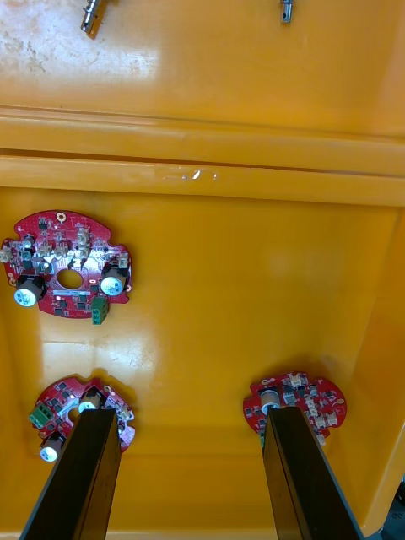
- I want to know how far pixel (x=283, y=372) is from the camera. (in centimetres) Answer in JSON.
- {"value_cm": 29.4}
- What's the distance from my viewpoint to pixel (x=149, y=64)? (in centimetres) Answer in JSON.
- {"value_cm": 20.2}
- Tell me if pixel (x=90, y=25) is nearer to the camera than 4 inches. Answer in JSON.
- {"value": false}
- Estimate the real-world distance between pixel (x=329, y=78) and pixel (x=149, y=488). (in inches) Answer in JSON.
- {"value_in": 14.1}
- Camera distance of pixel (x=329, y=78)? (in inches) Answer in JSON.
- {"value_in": 8.2}
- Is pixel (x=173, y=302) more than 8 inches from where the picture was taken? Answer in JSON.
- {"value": true}
